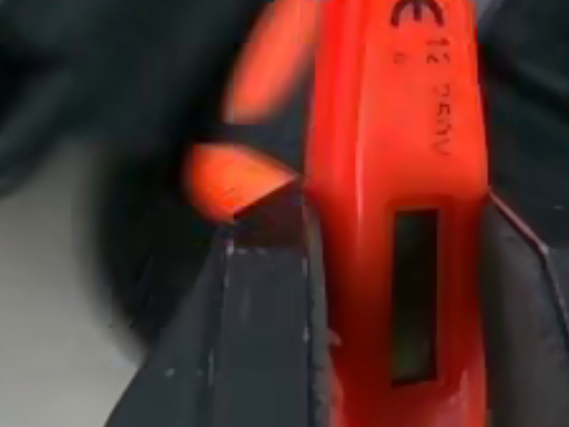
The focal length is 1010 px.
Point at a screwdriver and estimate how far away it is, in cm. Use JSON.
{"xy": [397, 176], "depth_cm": 9.1}
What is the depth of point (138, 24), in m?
0.173
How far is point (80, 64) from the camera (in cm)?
17.2
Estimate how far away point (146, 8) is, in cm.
17.4
